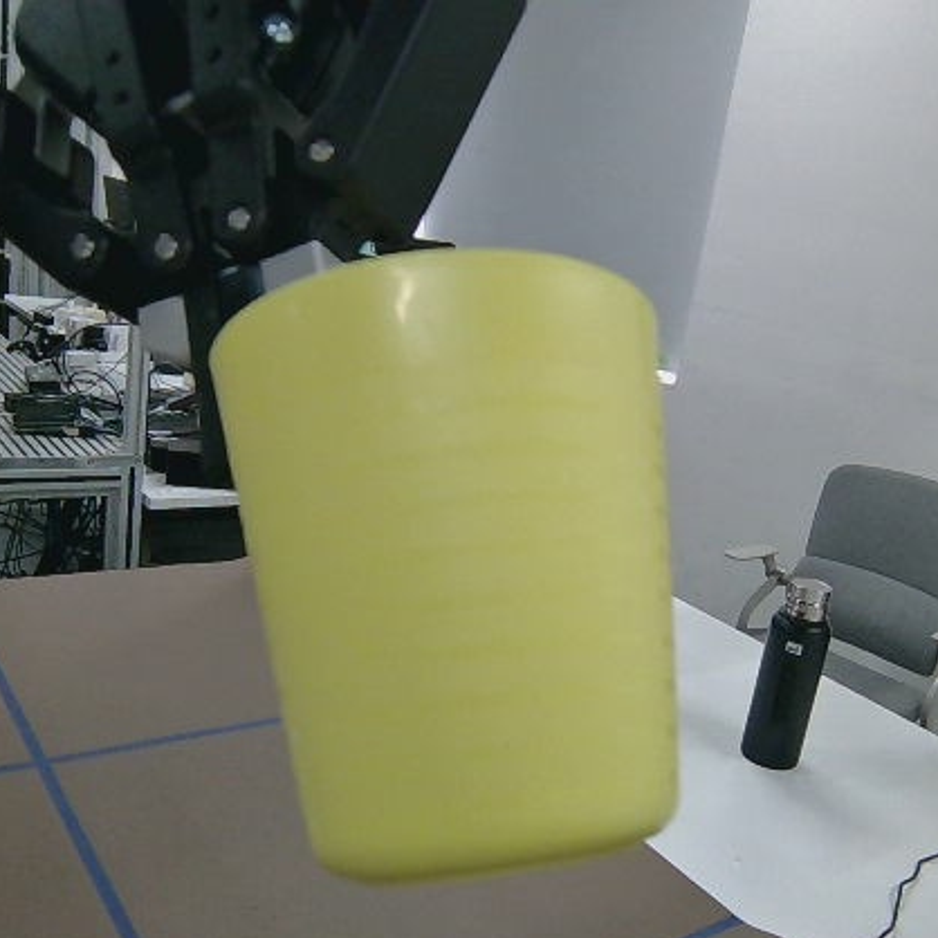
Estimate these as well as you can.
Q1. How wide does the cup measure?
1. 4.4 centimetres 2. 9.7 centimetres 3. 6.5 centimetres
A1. 3.

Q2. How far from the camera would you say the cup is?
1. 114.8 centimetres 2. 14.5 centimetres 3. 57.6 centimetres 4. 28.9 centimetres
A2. 2.

